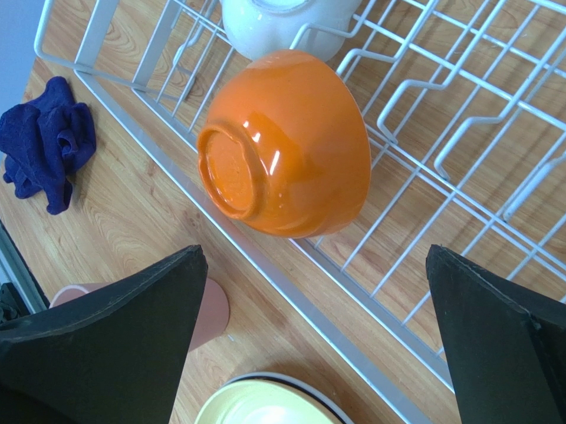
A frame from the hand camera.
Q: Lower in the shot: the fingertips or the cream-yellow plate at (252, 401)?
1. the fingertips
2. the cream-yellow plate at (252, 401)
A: 2.
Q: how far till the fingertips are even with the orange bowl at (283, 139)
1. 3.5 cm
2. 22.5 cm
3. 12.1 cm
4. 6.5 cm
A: 4.
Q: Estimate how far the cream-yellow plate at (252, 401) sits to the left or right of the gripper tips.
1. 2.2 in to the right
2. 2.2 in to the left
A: 2.
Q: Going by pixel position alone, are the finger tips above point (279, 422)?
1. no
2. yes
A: 2.
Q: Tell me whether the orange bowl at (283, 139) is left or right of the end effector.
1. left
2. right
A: 1.
